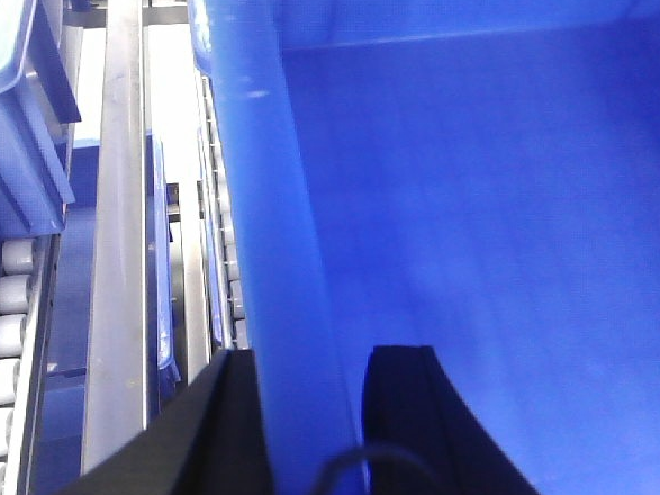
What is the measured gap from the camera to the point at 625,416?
27.5cm

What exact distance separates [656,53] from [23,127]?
397 millimetres

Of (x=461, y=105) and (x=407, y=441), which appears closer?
(x=407, y=441)

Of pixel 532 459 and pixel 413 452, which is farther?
pixel 532 459

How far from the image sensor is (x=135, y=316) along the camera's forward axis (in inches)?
15.15

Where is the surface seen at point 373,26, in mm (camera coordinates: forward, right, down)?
(317, 25, -128)

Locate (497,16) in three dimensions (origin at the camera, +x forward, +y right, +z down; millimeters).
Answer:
(332, 101, -139)

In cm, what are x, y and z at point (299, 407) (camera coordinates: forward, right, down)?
(8.7, -0.5, 2.5)

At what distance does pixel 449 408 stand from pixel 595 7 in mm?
334

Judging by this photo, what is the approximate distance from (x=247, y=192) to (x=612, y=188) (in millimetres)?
261

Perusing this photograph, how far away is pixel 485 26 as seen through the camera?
0.34 m

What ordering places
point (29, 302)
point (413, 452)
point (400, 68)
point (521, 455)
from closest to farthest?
point (413, 452) < point (521, 455) < point (400, 68) < point (29, 302)

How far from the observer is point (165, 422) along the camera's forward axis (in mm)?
87

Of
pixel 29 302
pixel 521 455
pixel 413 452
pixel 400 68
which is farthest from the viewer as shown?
pixel 29 302

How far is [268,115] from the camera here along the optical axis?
13.3 cm

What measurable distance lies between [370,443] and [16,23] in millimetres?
328

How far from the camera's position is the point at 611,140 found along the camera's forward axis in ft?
1.06

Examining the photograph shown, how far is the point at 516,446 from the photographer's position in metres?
0.26

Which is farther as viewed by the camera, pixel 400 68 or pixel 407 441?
pixel 400 68

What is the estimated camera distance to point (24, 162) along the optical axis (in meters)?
0.37

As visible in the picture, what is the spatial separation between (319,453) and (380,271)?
8.08 inches

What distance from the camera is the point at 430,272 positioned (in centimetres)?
28.5

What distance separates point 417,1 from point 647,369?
0.23m
